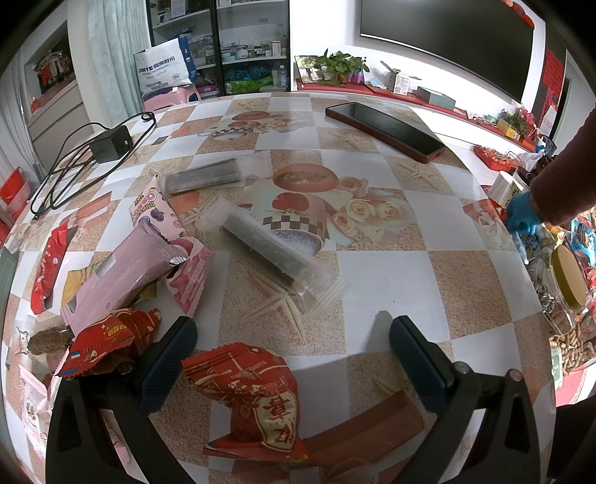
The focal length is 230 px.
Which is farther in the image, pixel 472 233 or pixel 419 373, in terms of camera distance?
pixel 472 233

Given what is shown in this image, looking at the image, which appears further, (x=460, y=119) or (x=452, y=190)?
(x=460, y=119)

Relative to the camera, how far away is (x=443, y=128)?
156.1 cm

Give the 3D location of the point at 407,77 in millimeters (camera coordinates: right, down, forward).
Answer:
(1009, -1559, 1409)

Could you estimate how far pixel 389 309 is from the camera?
12.4 centimetres

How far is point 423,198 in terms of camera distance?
7.35 inches

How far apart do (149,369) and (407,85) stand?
2.295 meters

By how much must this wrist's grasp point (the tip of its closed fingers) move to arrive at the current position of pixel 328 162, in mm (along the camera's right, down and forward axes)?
(34, -123, 84)

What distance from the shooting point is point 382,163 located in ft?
0.721

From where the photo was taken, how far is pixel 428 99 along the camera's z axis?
1.436m

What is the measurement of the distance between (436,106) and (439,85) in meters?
0.333

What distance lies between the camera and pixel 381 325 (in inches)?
4.66

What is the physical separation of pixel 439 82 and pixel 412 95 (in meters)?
0.396

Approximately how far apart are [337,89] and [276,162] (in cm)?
165.4

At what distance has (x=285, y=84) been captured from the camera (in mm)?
2152

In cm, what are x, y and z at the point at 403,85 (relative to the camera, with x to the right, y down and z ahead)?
(95.9, -146.0, 144.2)

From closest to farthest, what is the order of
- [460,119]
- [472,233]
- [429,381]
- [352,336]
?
[429,381]
[352,336]
[472,233]
[460,119]

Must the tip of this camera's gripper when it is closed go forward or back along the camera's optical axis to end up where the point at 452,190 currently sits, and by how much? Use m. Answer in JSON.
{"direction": "forward", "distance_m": 0.069}

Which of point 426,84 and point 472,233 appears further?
point 426,84

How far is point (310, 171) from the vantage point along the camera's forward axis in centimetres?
20.4

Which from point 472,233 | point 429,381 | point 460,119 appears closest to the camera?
point 429,381

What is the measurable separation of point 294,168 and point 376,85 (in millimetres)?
2097

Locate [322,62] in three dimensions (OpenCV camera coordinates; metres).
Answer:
(0.215, -1.450, 1.298)

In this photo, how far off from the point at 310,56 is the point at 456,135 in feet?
5.048

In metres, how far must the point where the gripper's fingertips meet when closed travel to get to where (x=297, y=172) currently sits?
0.129

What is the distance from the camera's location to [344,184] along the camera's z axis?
0.193 m
